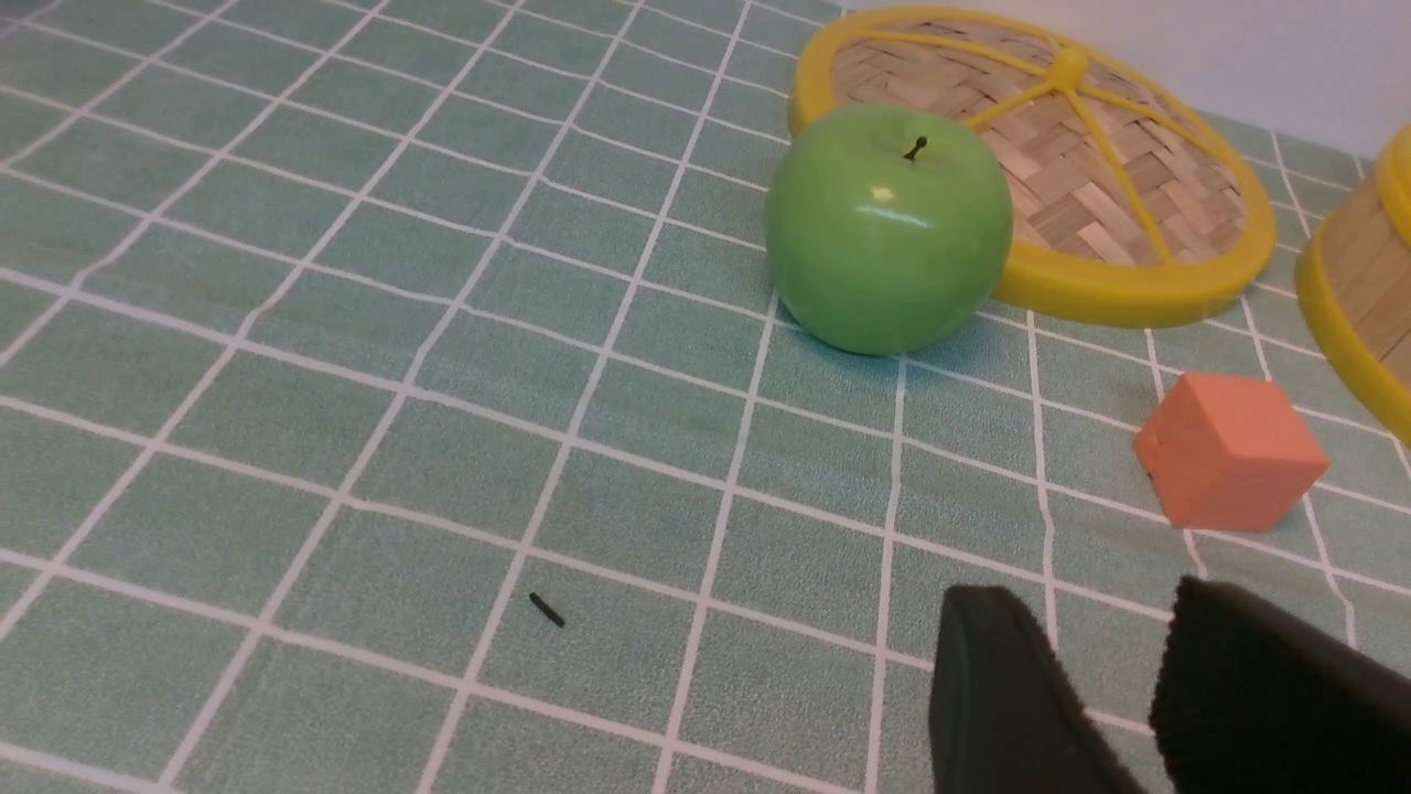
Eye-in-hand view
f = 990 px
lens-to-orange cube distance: 11.5 inches.
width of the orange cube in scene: 1.9 inches.
